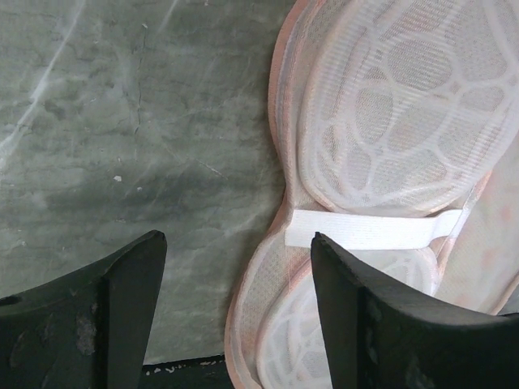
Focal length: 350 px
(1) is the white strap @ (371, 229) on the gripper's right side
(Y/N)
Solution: Y
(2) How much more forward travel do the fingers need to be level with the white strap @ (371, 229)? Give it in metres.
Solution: About 0.039 m
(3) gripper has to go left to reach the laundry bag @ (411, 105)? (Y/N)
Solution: N
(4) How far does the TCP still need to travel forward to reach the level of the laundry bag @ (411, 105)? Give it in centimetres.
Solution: About 8.7 cm
